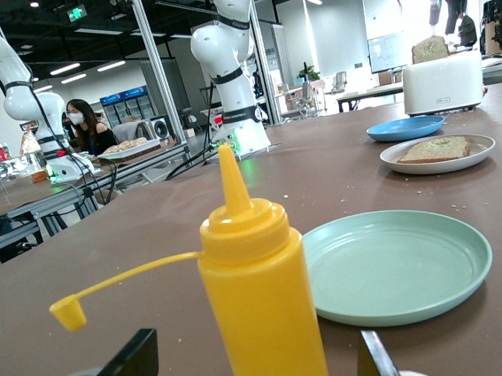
tell me up or down in the wrist image to point at the bottle at pixel (x=252, y=269)
Tell me briefly.
Direction: up.
How far away does the bottle at pixel (x=252, y=269) sit from the point where this was shot? Tell me briefly.
Looks like 0.132 m.
Does the mint-green plate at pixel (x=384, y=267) sit on the left-hand side of the gripper in this picture? Answer yes or no.
no
Would moving the gripper 0.4 m in its pointing direction leave it still before the mint-green plate? Answer yes or no.
no
